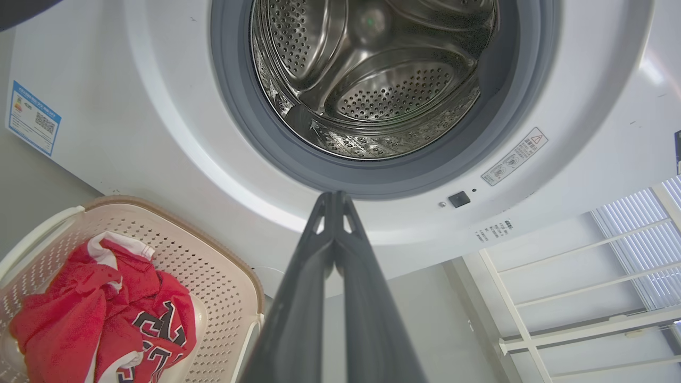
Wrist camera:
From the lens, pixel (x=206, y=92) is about 30.5 centimeters away.
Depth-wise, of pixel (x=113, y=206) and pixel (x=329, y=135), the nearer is pixel (x=113, y=206).
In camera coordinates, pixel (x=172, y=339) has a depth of 37.6 centimeters.
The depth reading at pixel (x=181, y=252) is 42.0 centimeters.
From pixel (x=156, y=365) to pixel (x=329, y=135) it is 55.0 centimeters.
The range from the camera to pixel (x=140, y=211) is 36.4 centimeters.
